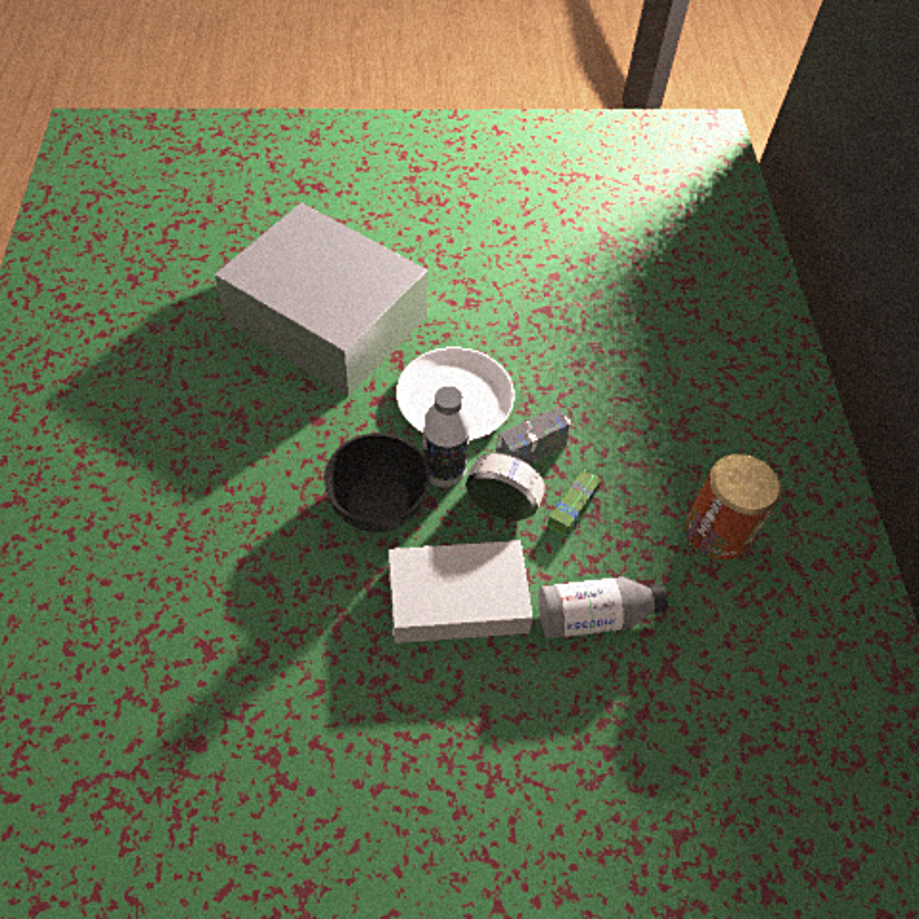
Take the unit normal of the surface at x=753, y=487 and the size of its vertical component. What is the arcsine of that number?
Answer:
90°
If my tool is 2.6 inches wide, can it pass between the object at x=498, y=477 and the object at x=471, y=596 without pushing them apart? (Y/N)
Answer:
N
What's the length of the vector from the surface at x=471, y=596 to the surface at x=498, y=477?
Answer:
5.1 inches
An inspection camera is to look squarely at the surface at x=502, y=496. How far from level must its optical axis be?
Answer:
0°
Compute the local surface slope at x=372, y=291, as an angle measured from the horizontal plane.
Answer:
0°
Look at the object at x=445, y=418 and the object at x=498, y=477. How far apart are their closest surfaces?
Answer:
0.5 inches
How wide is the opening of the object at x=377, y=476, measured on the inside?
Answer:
4.3 inches
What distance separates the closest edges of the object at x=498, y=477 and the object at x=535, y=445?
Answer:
1.0 inches
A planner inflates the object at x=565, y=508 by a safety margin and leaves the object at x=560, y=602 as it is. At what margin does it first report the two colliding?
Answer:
2.8 inches
